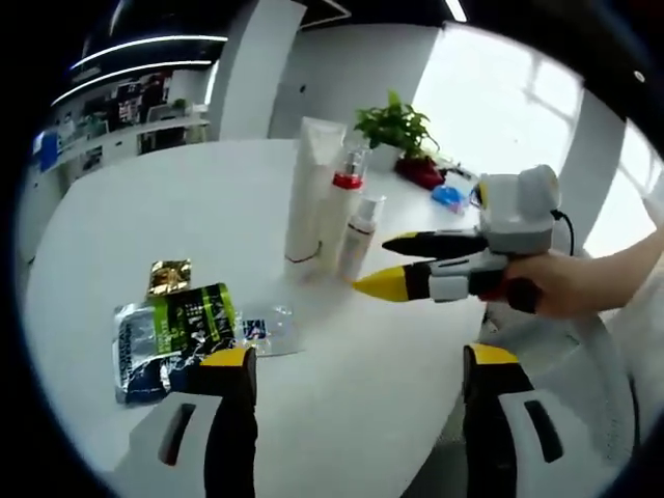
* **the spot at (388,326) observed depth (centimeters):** 25.1
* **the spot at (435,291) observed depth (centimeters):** 17.6
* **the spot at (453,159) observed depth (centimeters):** 191.1
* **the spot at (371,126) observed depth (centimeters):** 85.7
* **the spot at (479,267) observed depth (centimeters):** 15.6
